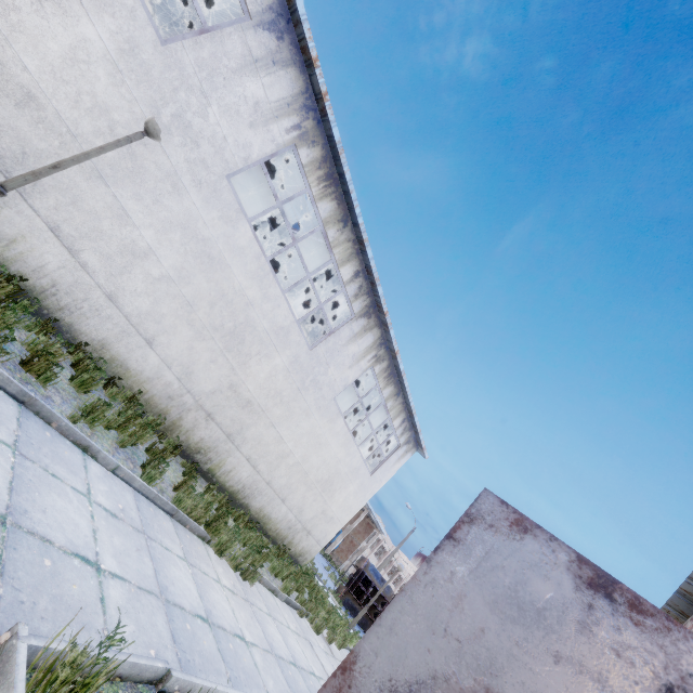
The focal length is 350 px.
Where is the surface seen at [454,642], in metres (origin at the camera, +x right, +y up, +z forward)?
(0.28, -0.78, 0.91)

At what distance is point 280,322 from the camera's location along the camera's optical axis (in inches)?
411

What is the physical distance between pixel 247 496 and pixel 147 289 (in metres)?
7.71

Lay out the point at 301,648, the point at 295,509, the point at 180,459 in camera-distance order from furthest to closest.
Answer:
the point at 295,509 → the point at 180,459 → the point at 301,648

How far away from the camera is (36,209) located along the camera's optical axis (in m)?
6.39

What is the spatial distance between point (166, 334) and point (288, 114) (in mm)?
6200

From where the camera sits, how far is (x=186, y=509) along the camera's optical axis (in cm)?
644

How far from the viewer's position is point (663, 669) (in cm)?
77

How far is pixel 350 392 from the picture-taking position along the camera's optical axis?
74.1 feet

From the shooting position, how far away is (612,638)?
830 millimetres

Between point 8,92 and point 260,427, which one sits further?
point 260,427

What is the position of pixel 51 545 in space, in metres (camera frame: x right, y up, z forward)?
(-2.53, -1.70, 2.97)

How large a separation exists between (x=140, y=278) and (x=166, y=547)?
18.4ft

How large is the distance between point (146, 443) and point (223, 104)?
25.4 ft

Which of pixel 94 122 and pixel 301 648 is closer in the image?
pixel 94 122

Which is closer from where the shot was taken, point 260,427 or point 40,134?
point 40,134

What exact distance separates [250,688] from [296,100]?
36.6 ft

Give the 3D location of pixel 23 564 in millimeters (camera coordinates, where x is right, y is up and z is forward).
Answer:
(-2403, -1622, 2576)

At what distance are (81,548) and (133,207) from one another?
6.56 meters

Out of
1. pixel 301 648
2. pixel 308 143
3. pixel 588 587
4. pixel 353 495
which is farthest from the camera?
pixel 353 495

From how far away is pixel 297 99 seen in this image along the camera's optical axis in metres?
8.55

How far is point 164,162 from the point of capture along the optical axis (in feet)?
24.1

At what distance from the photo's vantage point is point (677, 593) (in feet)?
16.4
